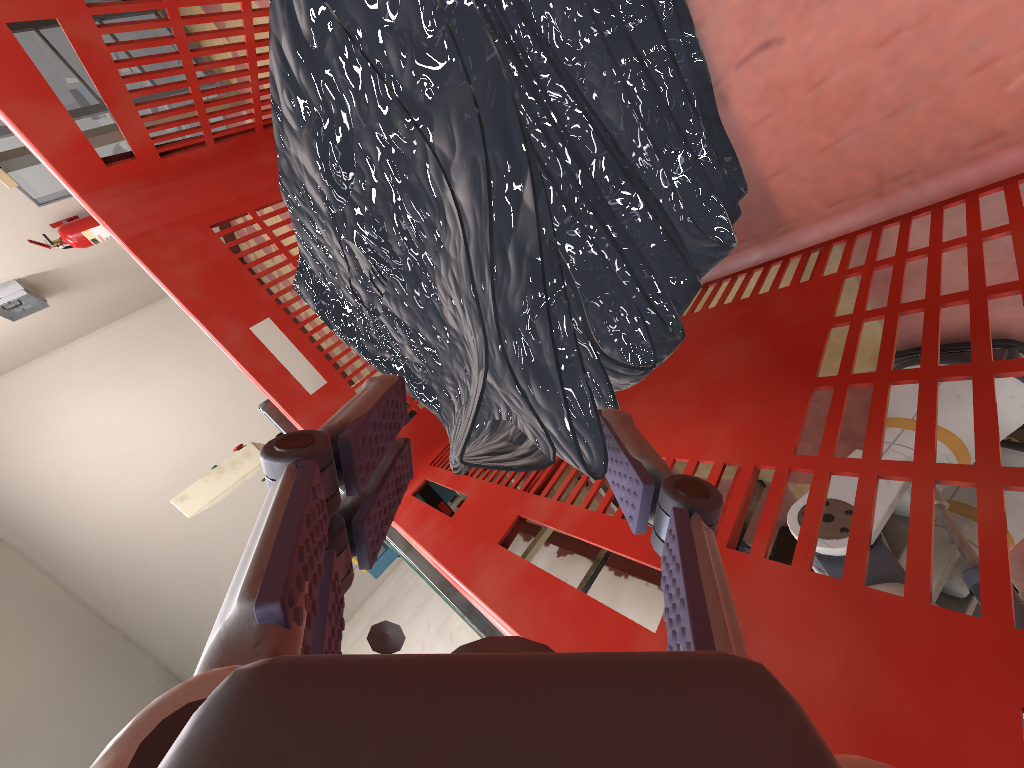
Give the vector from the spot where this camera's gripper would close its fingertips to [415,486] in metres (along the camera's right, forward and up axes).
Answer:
(-0.102, 0.268, -0.089)

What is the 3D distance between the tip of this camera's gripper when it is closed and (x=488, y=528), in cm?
13.7

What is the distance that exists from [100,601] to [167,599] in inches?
16.71

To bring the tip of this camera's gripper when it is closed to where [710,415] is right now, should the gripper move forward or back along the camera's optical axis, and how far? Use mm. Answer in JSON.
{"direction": "forward", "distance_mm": 60}

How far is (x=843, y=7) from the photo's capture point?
18.3 centimetres

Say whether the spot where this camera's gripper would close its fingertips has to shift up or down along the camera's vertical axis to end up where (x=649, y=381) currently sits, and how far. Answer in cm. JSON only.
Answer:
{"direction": "up", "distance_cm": 2.5}

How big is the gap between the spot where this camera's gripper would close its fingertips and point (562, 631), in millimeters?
86

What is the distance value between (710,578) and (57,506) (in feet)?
15.674

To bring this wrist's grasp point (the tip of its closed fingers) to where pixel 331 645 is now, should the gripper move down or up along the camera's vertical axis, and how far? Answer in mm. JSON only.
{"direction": "down", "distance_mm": 29}

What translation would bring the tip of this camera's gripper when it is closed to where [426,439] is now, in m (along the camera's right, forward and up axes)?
(-0.104, 0.329, -0.047)

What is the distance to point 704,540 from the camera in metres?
0.079

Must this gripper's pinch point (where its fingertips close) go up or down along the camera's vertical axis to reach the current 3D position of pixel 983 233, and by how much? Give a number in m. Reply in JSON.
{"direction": "up", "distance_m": 0.091}

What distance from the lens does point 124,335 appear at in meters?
3.291

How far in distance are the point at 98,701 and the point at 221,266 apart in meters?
3.863

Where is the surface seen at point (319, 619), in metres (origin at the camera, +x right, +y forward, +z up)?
(-0.039, 0.074, -0.048)

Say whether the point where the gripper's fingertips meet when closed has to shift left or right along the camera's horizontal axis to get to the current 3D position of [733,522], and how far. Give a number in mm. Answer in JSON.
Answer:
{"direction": "right", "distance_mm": 88}

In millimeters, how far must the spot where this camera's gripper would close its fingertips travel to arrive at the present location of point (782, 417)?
127

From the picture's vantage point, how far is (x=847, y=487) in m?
0.503

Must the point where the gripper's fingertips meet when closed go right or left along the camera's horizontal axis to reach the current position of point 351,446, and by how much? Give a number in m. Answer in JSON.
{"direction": "left", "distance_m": 0.037}

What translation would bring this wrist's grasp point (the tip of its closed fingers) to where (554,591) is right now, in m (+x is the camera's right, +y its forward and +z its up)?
(0.023, 0.039, -0.074)
